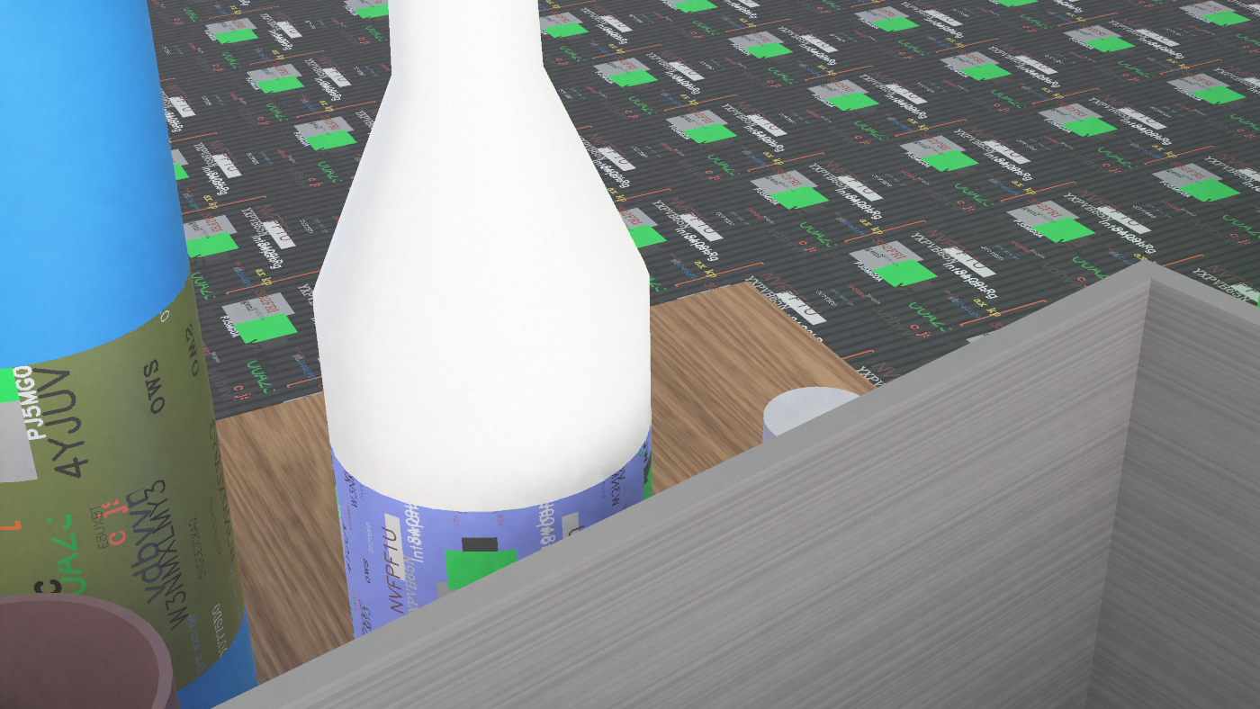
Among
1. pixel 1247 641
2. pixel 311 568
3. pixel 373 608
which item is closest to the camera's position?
pixel 373 608

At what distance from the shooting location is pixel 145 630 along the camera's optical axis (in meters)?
0.41

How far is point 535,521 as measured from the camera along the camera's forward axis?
38.5 centimetres

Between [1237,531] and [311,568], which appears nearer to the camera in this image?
[1237,531]

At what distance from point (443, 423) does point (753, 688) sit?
0.09 meters

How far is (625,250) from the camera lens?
0.39 meters

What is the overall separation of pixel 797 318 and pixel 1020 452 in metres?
1.61

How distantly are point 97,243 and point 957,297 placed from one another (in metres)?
1.72

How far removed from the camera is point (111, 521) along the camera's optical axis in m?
0.46

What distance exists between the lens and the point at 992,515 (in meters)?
0.42

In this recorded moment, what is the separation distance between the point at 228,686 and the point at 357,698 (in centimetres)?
22.1

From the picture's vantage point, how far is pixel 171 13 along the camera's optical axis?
2.96 m

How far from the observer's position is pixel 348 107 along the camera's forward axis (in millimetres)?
2594

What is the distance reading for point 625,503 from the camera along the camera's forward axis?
0.40 m

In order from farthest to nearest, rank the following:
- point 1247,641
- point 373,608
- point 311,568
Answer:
point 311,568 > point 1247,641 > point 373,608

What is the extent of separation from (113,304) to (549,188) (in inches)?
5.28

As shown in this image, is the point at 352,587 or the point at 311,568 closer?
the point at 352,587

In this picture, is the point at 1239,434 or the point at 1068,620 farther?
the point at 1068,620

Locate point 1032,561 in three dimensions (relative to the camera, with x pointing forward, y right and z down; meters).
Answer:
(0.444, 0.102, 0.053)

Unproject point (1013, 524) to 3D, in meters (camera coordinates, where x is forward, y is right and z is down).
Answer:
(0.431, 0.095, 0.042)

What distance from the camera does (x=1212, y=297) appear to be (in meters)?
0.42

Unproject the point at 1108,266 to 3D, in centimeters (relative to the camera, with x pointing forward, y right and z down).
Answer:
(212.3, 58.1, -10.7)

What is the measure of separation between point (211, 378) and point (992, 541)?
1.60m
